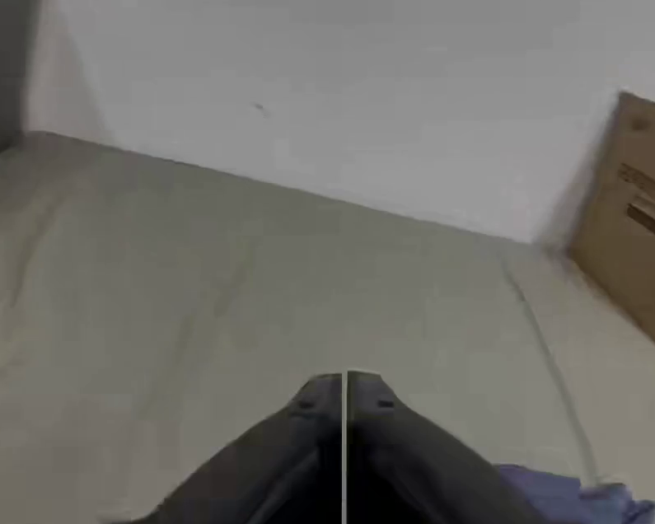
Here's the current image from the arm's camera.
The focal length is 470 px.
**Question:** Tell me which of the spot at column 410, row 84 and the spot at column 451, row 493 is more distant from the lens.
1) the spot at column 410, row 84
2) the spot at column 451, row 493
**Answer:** 1

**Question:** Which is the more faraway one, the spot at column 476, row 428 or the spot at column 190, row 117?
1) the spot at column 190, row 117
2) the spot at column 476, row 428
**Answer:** 1

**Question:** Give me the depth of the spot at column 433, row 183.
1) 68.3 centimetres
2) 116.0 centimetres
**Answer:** 2

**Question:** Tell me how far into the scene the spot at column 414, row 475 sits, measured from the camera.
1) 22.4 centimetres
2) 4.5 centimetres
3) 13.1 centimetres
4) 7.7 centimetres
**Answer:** 4

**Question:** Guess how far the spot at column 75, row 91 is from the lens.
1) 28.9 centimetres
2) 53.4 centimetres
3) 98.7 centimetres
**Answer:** 3

